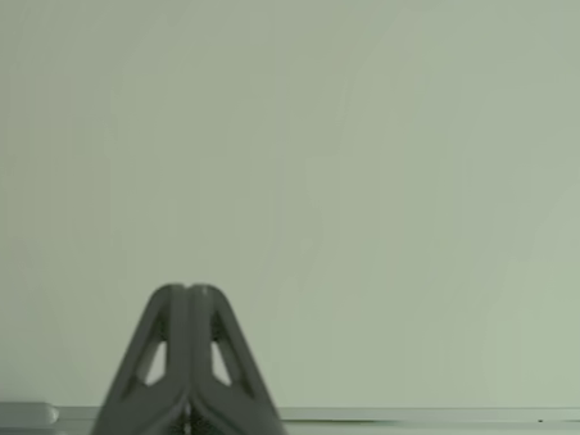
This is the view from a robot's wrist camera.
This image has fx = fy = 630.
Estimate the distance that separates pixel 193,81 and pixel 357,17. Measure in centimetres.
16.2 centimetres
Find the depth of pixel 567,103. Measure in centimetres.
65.3 centimetres
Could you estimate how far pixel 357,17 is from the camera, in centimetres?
60.4 centimetres
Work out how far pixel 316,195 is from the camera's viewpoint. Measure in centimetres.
69.1 centimetres
